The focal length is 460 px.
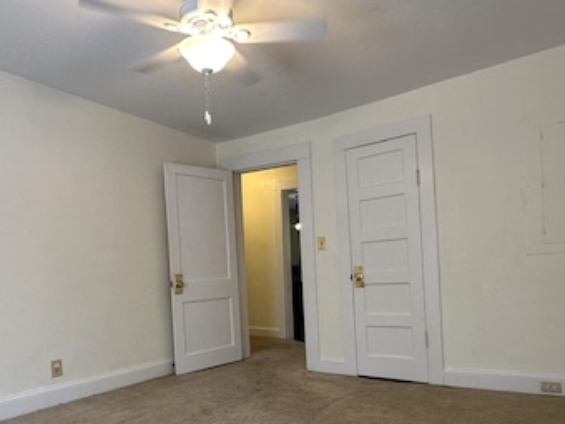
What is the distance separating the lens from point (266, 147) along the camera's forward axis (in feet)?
15.8

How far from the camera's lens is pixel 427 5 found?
108 inches

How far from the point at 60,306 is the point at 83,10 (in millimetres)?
2125

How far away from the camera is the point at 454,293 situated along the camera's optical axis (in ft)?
11.8

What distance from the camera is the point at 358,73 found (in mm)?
3559

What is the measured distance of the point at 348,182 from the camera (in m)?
4.20

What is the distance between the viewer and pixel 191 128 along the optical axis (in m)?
4.72

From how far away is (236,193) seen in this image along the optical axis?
5173 mm

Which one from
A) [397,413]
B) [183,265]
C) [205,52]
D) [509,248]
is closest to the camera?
[205,52]

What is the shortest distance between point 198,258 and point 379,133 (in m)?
2.07

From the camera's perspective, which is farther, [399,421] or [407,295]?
[407,295]

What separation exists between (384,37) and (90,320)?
3.05 metres

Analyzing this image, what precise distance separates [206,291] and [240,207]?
1.11 m

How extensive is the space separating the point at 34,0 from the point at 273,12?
1.28 meters

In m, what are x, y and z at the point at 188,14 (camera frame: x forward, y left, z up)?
(2.29, 0.45, 0.90)

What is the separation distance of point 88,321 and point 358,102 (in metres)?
2.94

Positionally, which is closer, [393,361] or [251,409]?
[251,409]

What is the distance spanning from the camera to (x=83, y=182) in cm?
384

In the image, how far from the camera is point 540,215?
10.9 feet

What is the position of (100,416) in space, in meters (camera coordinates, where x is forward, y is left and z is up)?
(2.99, 1.29, -1.45)

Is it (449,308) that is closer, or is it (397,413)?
(397,413)

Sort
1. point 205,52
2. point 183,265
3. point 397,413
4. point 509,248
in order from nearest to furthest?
1. point 205,52
2. point 397,413
3. point 509,248
4. point 183,265

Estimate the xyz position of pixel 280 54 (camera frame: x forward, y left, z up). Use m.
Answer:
(3.18, 0.03, 1.00)
